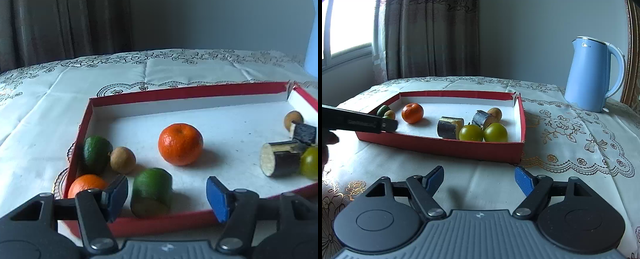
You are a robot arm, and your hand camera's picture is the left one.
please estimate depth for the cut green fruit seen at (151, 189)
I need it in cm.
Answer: 16
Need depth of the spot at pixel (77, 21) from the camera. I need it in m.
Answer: 0.82
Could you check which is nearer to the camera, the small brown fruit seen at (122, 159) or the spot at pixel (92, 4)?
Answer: small brown fruit seen at (122, 159)
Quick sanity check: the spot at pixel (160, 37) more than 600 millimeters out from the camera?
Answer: yes
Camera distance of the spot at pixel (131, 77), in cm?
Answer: 43
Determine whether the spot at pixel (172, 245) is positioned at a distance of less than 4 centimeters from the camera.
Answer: no
